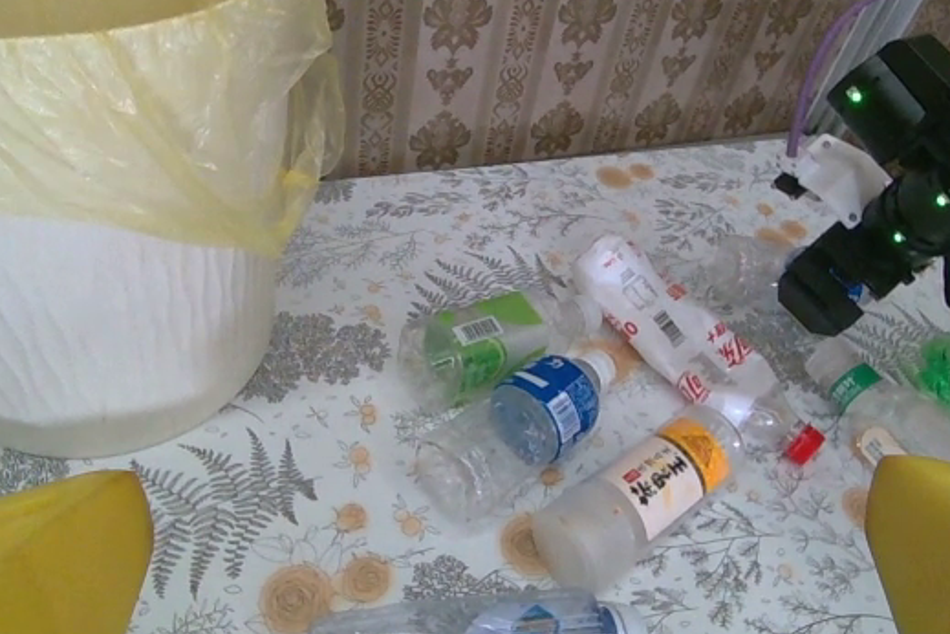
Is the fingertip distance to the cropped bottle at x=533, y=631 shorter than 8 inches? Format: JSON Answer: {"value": false}
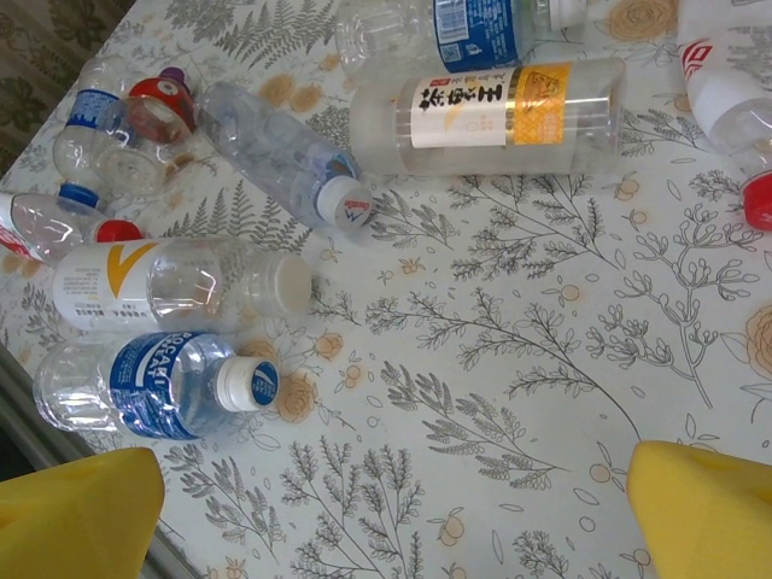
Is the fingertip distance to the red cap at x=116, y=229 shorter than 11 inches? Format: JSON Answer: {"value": false}
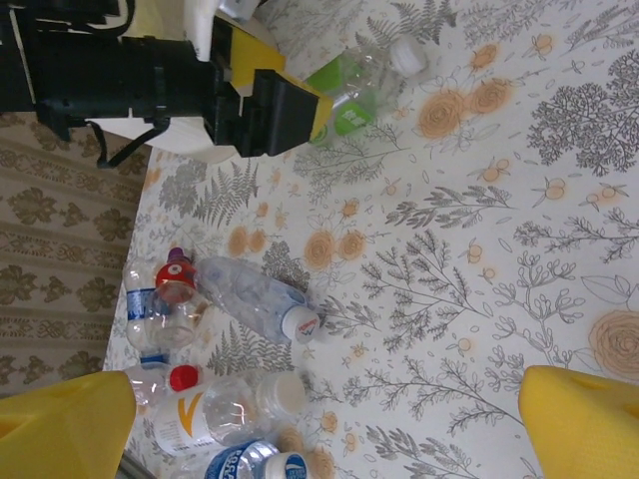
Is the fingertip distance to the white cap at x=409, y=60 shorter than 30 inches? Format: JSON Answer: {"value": true}
